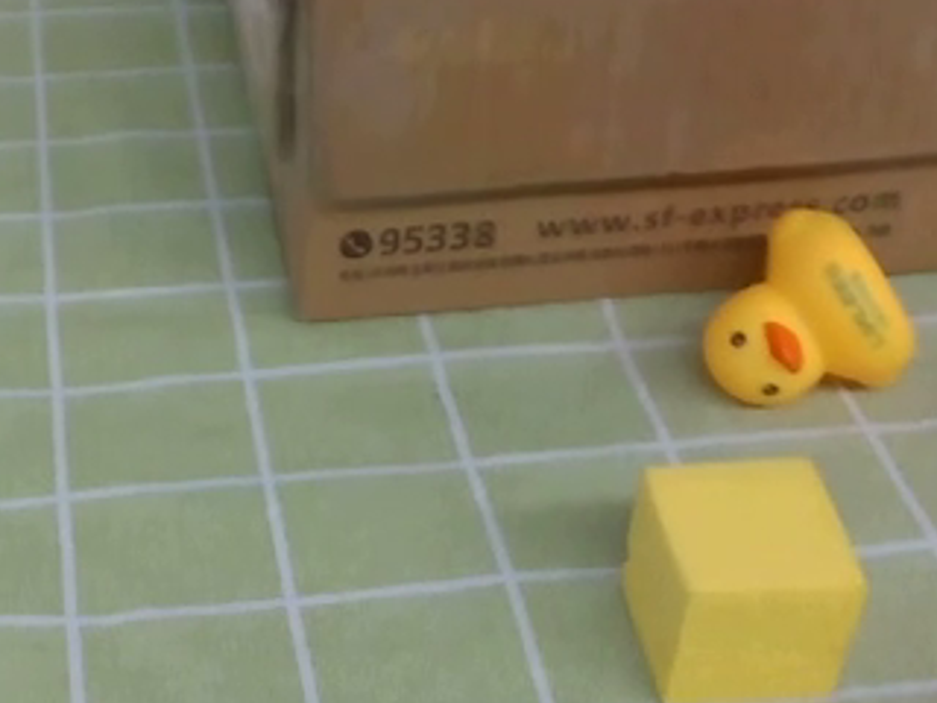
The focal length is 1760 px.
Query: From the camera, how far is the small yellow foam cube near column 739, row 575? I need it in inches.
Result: The small yellow foam cube near column 739, row 575 sits about 13.8 inches away.
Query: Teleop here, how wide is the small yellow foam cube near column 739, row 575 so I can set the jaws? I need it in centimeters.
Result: About 5.2 centimeters across.
